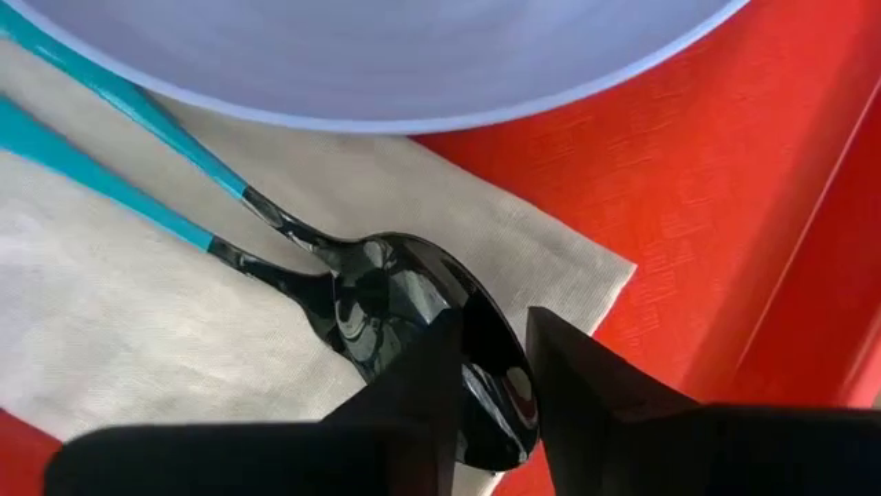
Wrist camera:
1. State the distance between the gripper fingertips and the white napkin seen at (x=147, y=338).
0.095 m.
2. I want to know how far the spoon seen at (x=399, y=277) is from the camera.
0.114 m.
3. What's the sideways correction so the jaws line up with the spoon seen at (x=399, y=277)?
Left: 0.023 m.
